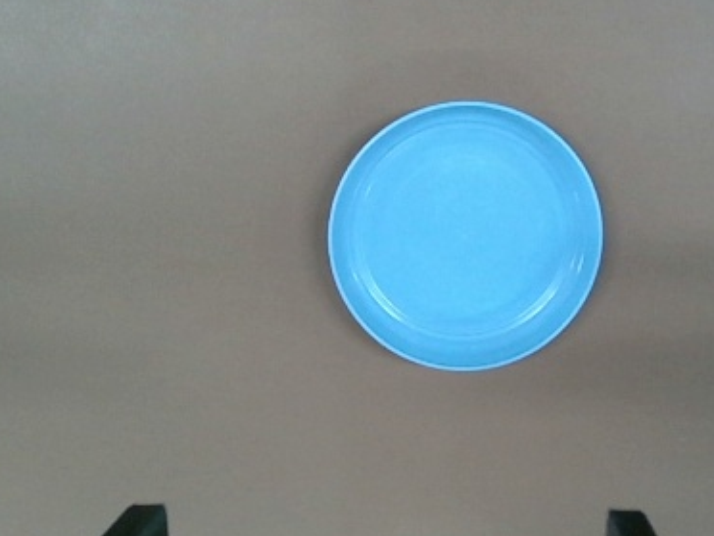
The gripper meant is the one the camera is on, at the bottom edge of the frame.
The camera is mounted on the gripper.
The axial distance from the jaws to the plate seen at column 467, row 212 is 38.8 cm.
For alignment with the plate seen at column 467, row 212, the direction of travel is right.
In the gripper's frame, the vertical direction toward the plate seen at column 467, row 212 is up.
